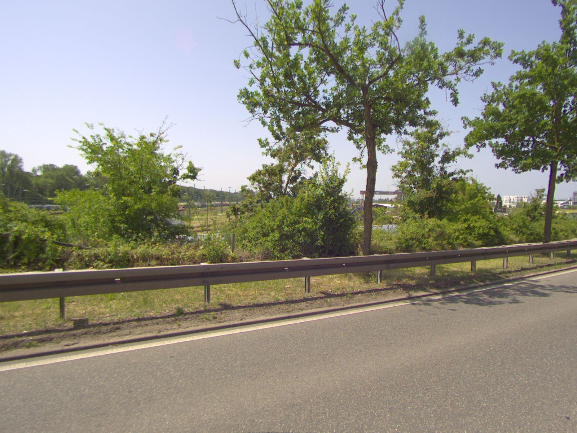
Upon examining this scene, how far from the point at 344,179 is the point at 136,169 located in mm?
6780

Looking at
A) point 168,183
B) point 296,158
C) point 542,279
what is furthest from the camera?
point 296,158

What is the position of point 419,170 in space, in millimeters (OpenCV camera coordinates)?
(7479, -2502, 20618)

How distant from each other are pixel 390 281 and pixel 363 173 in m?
2.44

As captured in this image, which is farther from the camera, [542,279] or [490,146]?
[490,146]

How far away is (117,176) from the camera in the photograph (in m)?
10.1

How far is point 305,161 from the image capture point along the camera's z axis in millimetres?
19617

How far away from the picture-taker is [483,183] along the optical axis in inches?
948

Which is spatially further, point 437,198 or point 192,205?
point 437,198

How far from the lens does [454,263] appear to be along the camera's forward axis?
11.1 metres

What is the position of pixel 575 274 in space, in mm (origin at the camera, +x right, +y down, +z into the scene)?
(8166, 1594, 10440)

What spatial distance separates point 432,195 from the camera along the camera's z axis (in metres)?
20.5

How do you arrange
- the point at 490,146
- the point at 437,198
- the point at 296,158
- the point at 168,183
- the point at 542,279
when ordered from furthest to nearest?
the point at 437,198 → the point at 296,158 → the point at 490,146 → the point at 168,183 → the point at 542,279

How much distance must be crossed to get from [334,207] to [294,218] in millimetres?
1524

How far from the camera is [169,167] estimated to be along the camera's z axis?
41.5 ft

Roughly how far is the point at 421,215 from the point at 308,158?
7034 millimetres

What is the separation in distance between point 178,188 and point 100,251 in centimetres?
496

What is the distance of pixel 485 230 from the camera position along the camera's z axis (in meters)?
19.1

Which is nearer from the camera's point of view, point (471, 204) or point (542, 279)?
point (542, 279)

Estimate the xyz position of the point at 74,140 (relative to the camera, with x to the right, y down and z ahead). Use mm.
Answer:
(-5664, -1945, 9196)

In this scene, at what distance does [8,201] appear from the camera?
8146 millimetres

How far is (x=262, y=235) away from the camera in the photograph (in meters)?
13.1

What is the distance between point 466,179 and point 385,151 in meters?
16.2
